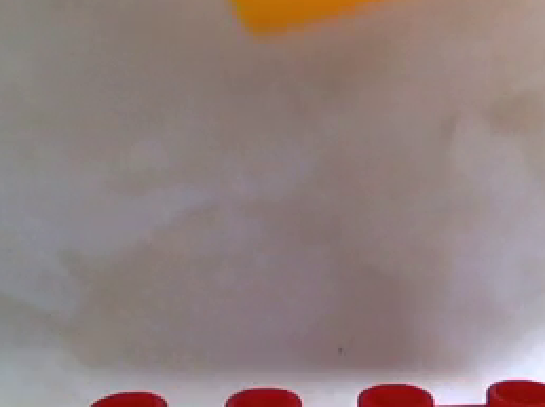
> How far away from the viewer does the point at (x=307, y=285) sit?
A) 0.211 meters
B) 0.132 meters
B)
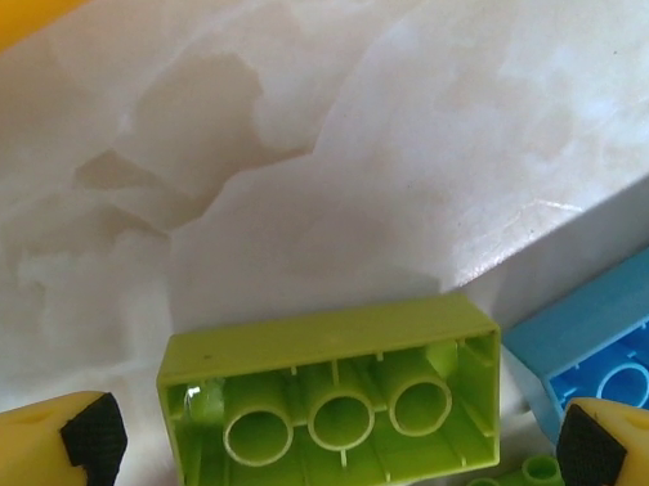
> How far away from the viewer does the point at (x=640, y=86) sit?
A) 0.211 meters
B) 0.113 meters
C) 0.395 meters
B)
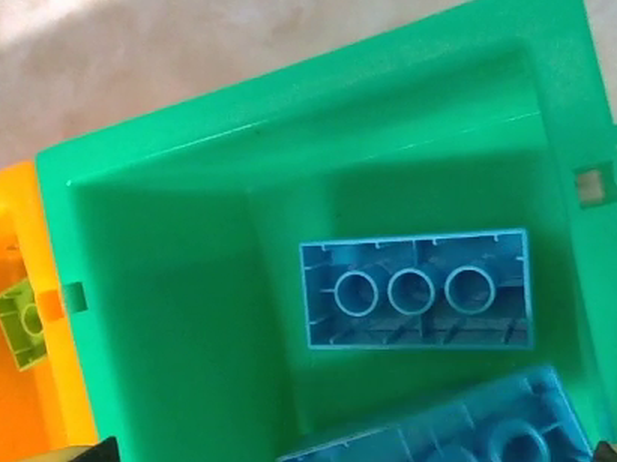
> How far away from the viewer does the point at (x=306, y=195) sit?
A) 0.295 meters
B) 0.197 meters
B)
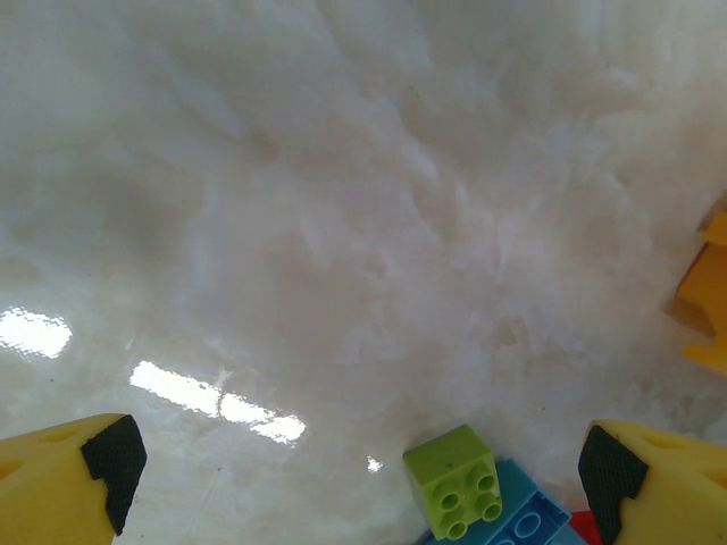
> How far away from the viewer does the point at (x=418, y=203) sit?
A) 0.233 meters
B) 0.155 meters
B)
